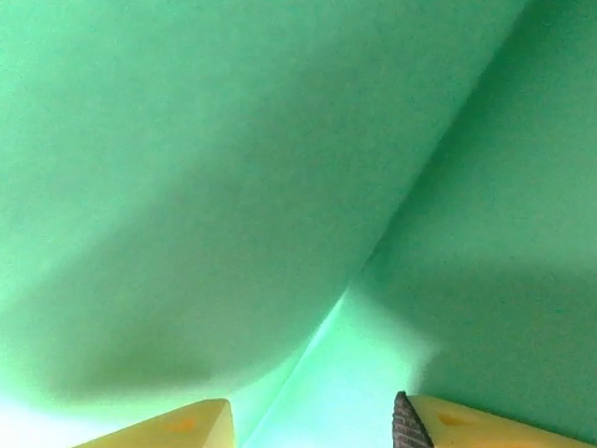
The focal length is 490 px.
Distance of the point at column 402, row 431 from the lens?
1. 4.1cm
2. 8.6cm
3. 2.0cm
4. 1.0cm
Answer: 2
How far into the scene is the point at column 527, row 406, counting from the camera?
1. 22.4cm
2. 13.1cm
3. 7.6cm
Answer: 3
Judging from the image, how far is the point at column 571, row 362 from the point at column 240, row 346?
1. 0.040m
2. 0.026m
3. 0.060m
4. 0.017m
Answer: 3
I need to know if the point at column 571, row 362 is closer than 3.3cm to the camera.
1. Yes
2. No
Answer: 2
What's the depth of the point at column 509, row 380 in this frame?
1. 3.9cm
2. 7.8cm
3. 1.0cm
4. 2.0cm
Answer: 2
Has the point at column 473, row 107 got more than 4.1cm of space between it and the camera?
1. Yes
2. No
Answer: 1
